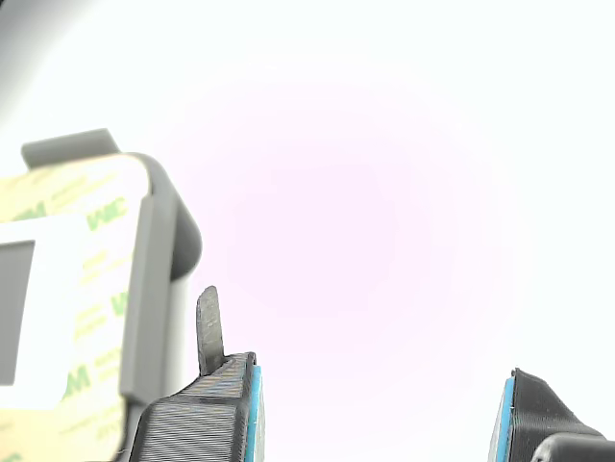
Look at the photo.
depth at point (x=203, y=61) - 0.469 metres
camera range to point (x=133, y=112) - 0.458 metres
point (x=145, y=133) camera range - 0.445 metres
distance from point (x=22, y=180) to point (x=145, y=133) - 0.123 metres
